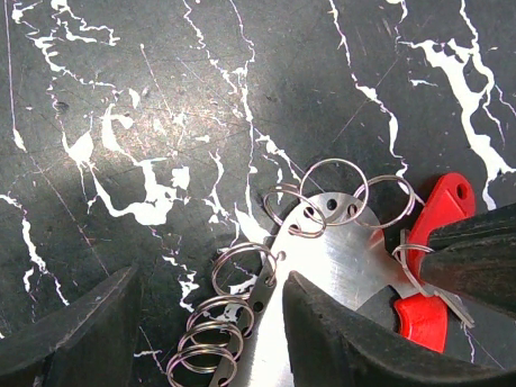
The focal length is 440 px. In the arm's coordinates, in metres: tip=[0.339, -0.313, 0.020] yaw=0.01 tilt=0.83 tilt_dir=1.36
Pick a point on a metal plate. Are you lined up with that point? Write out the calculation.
Metal plate: at (349, 262)
Spot straight below the gripper: (205, 275)
Gap right in the picture ≈ 0.055 m
Gap up in the picture ≈ 0.002 m
Picture right, in the arm's axes = (cos(yaw), sin(yaw)) = (cos(0.01), sin(0.01)) = (1.000, 0.010)
Picture up, in the arm's axes = (-sin(yaw), cos(yaw)) = (-0.010, 1.000)
Move = gap right × picture right + gap up × picture up = 0.055 × (1.000, 0.010) + 0.002 × (-0.010, 1.000) = (0.055, 0.003) m
Goal = tip + move = (0.339, -0.313) + (0.055, 0.003) = (0.394, -0.310) m
Distance to move = √(0.055² + 0.003²) = 0.055 m
Lined up (within 0.02 m)? 0.055 ≥ 0.02, so no
